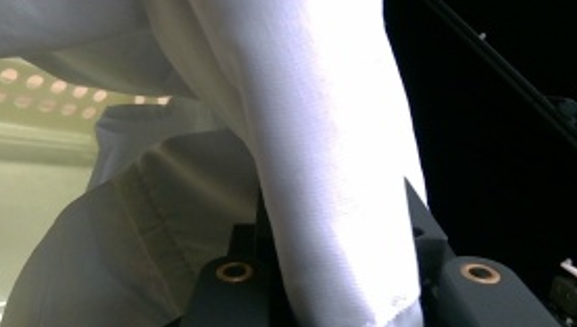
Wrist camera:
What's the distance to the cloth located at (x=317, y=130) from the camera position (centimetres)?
6.9 centimetres
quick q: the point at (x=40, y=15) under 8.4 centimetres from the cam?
No
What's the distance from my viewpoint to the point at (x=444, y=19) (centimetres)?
140.6 centimetres
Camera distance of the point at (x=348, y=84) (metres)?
0.071 metres
